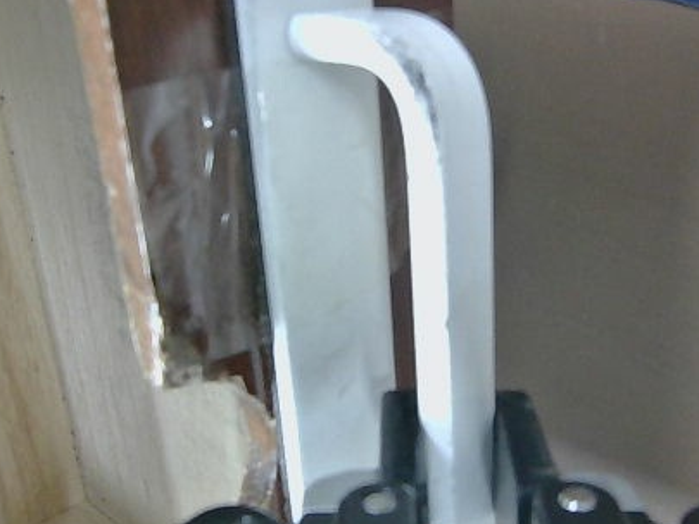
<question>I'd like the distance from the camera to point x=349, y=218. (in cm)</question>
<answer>14.5 cm</answer>
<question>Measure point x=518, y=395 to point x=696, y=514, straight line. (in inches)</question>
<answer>1.8 in</answer>
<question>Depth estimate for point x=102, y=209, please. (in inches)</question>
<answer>10.9 in</answer>
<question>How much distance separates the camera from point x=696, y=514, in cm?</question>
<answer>10.7 cm</answer>
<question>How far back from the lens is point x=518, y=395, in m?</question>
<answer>0.149 m</answer>
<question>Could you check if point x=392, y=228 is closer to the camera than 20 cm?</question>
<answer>yep</answer>
